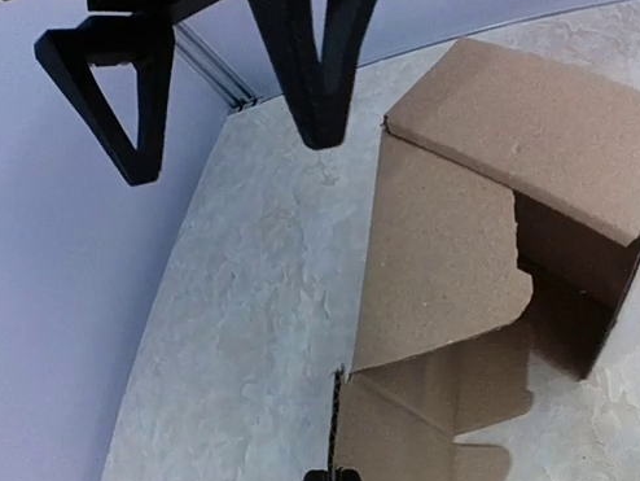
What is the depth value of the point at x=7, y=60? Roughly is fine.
0.42m.
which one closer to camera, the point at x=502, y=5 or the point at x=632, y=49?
The point at x=632, y=49.
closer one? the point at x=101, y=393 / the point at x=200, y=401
The point at x=200, y=401.
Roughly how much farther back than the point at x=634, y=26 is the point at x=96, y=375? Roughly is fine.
0.14m.
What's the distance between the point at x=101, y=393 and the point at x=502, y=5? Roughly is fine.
0.65m.
